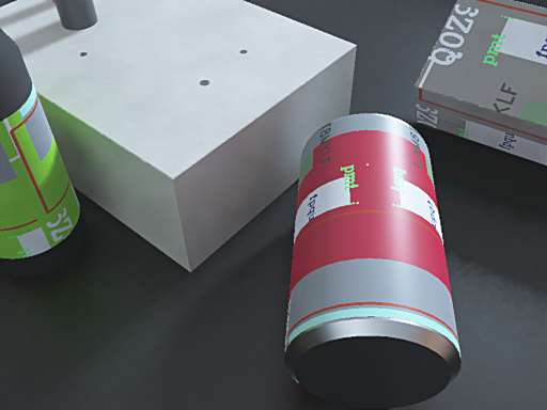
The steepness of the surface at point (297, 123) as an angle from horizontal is 90 deg.
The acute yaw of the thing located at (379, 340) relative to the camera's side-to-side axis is 85 deg.
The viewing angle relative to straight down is 44 deg.
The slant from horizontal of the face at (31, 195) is 90 deg.
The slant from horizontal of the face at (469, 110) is 63 deg.
